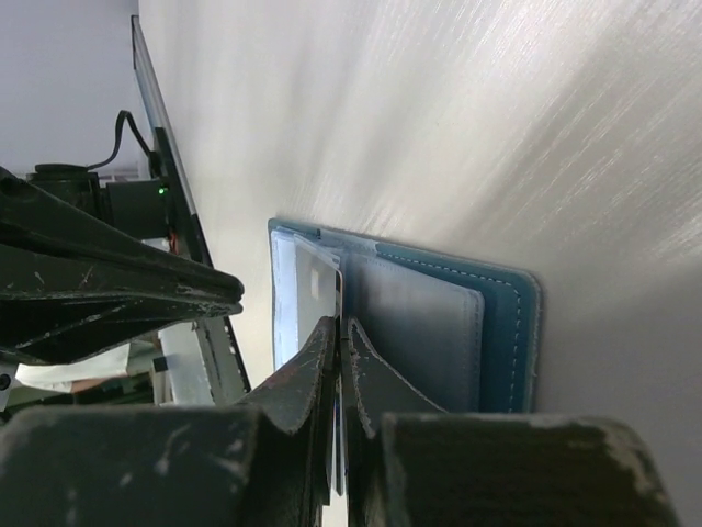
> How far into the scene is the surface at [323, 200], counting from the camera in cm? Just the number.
17.0
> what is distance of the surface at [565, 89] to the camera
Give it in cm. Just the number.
7.9
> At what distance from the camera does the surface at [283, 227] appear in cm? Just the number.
20.1
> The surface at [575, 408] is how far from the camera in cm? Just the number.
8.7
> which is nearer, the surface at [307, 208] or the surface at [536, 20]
surface at [536, 20]
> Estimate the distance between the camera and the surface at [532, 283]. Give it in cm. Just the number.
9.0
